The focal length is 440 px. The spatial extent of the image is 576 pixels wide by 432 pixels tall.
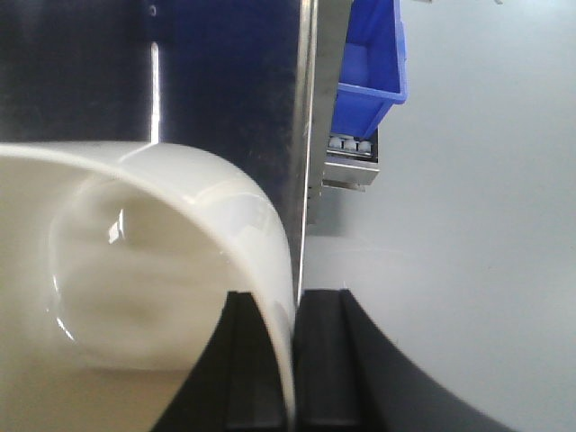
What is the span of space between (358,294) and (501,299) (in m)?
0.350

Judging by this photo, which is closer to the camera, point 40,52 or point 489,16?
point 40,52

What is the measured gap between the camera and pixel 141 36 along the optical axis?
410mm

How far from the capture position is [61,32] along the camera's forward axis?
38.8 centimetres

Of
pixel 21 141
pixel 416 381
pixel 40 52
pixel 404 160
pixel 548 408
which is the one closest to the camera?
pixel 416 381

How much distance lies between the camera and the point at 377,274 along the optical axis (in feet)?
3.713

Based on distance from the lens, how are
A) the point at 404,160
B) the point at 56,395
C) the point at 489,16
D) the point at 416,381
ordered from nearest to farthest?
the point at 416,381, the point at 56,395, the point at 404,160, the point at 489,16

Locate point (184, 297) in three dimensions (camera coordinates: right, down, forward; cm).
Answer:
(-3.9, 3.7, 17.1)

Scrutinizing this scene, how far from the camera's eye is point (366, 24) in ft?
4.222

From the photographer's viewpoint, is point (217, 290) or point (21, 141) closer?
point (217, 290)

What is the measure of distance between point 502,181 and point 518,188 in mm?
46

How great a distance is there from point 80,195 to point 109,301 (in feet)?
0.138

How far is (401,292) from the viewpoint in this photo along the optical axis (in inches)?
43.66

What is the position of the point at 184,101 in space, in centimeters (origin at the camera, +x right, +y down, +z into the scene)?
(-8.0, -7.8, 34.6)

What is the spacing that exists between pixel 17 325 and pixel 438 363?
1.031m

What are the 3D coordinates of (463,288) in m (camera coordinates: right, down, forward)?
(0.439, 0.218, 1.115)

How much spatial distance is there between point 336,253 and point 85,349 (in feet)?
3.338

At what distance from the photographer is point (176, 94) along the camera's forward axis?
1.168ft

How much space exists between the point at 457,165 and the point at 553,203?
10.67 inches

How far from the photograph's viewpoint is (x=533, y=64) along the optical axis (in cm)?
149.1

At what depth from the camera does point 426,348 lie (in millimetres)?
1043

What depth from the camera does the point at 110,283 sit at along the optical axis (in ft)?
0.564

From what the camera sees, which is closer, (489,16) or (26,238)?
(26,238)
